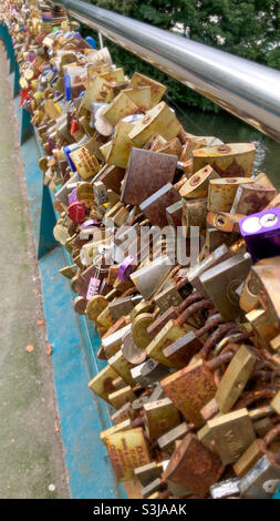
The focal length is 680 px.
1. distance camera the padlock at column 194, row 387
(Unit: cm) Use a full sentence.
The estimated depth of the padlock at column 194, row 387 from the camera is 43.3 centimetres.
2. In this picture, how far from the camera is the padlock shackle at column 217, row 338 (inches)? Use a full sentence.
From where the picture was taken, the padlock shackle at column 217, row 338 is about 17.4 inches away.
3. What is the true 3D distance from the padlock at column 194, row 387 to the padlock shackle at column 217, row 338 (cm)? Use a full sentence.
Measured point to point, the padlock at column 194, row 387 and the padlock shackle at column 217, row 338 are 3.5 centimetres apart.
